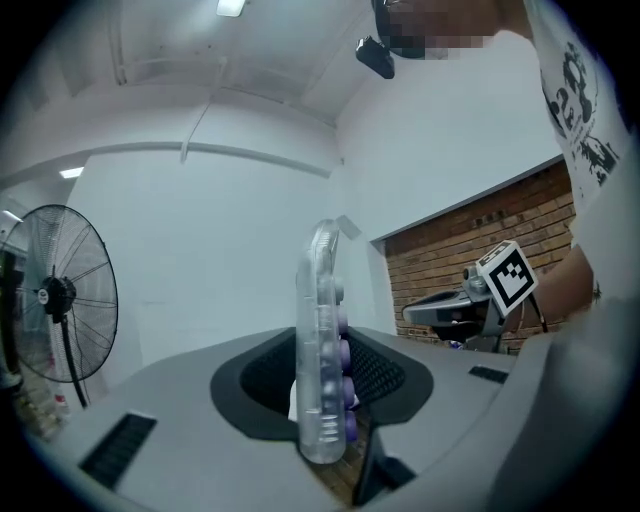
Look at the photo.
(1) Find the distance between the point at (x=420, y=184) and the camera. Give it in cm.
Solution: It's roughly 91.6 cm from the lens.
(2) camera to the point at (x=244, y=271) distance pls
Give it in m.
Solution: It's roughly 0.895 m from the lens.
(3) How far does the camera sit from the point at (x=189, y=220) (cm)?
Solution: Close to 77.8 cm.
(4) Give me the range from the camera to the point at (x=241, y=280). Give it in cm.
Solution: Roughly 87.2 cm from the viewpoint.
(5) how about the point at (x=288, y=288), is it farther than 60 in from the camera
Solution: nope
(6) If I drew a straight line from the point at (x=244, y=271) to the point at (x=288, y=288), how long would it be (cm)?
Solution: Approximately 31.3 cm.
